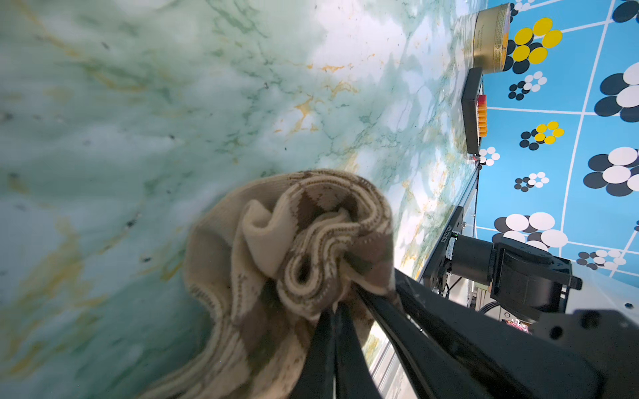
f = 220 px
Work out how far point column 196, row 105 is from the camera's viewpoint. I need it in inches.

approximately 2.9 in

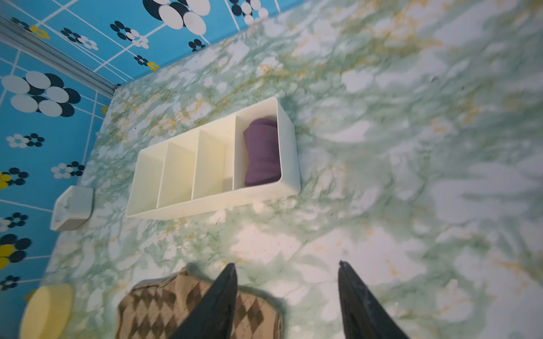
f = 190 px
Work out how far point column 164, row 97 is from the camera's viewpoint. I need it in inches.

approximately 20.4 in

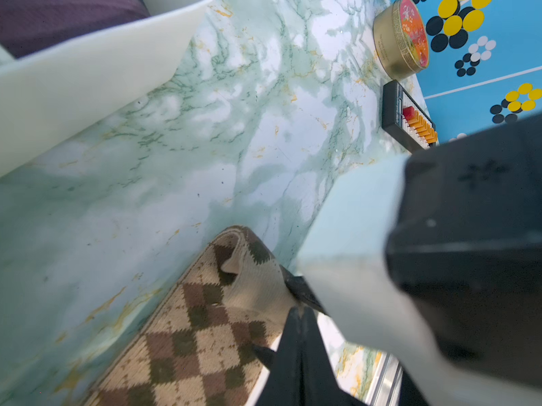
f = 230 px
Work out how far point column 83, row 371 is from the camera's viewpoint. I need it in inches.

approximately 4.8 in

